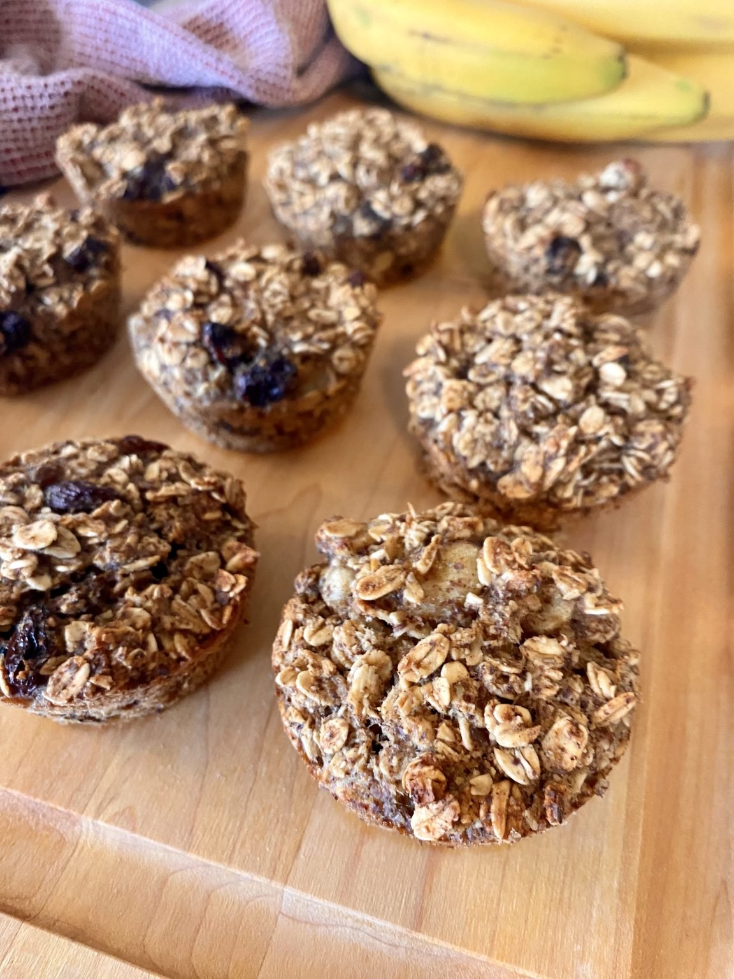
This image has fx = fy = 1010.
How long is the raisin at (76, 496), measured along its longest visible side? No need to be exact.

0.02 metres.

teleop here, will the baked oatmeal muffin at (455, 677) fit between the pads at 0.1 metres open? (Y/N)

Y.

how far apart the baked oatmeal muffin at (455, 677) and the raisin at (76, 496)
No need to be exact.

0.10 metres.

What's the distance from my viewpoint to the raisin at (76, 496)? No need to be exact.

0.24 metres.

